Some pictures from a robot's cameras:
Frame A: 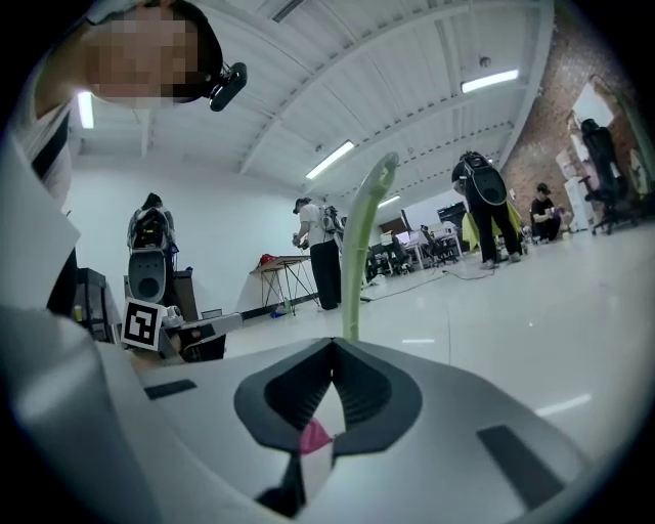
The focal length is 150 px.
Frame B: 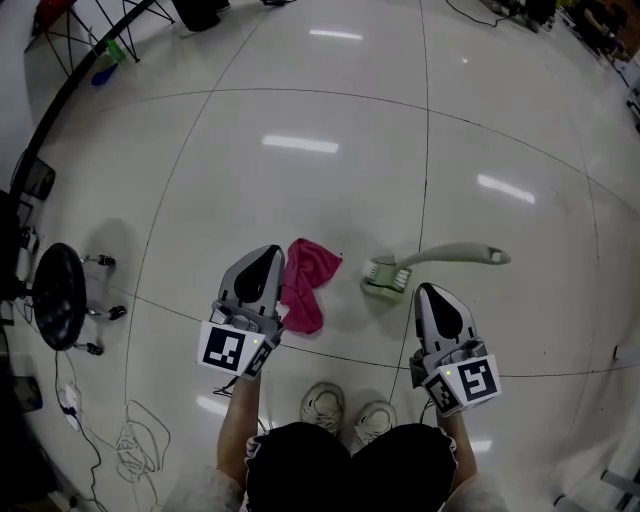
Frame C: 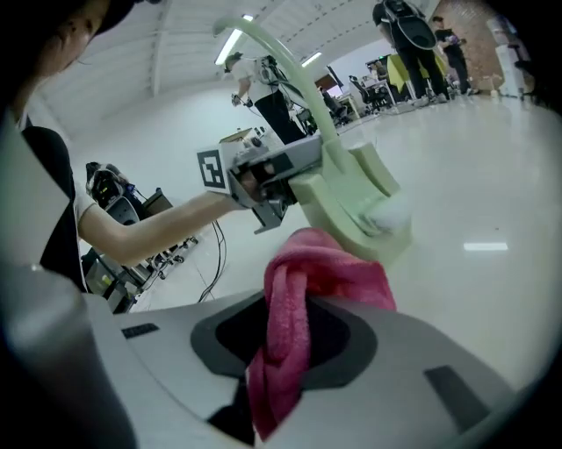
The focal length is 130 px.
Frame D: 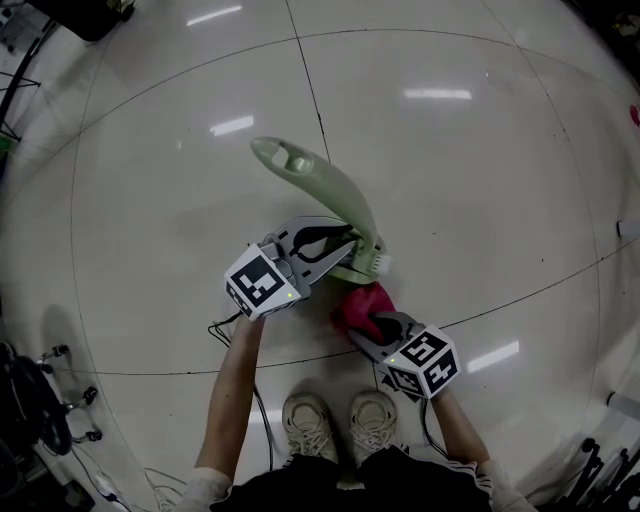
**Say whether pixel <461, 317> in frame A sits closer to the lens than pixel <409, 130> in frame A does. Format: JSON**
{"result": true}

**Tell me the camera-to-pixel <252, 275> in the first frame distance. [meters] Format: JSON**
{"result_m": 2.4}

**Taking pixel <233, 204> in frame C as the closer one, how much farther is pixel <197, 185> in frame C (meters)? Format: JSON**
{"result_m": 1.9}

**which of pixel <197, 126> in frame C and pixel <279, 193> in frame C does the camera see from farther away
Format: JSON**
{"result": "pixel <197, 126> in frame C"}

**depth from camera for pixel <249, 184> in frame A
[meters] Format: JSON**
{"result_m": 2.8}

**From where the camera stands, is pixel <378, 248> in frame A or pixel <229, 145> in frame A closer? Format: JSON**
{"result": "pixel <229, 145> in frame A"}

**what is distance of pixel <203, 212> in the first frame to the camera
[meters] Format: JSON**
{"result_m": 2.0}

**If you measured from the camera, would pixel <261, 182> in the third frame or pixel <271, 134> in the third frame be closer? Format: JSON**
{"result": "pixel <261, 182> in the third frame"}

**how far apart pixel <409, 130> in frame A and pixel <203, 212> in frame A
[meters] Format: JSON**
{"result_m": 4.3}

